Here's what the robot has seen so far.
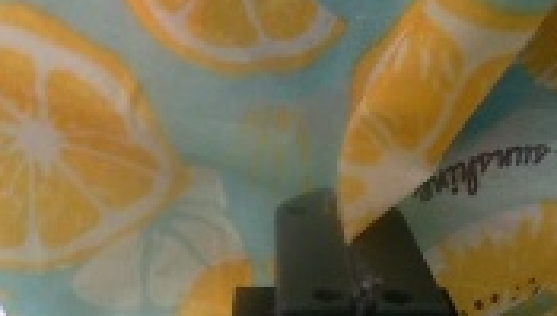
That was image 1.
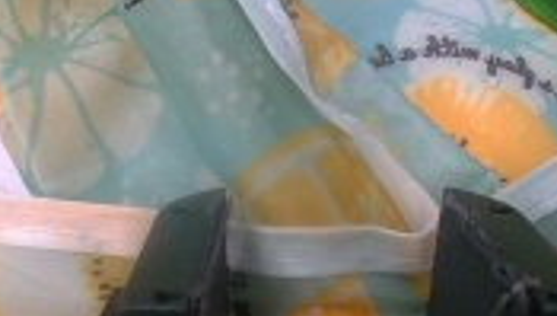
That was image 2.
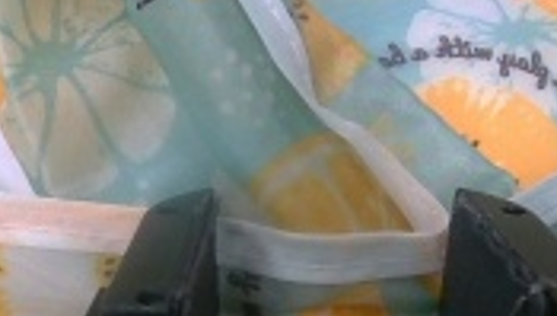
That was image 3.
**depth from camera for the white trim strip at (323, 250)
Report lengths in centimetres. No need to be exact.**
Around 10 cm

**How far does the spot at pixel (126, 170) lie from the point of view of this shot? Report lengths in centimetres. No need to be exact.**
Around 12 cm

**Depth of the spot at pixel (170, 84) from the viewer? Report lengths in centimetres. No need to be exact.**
Around 13 cm

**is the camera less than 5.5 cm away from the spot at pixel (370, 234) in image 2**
No

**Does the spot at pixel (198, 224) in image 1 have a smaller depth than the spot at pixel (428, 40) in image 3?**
Yes

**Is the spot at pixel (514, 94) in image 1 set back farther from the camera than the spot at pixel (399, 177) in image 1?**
Yes

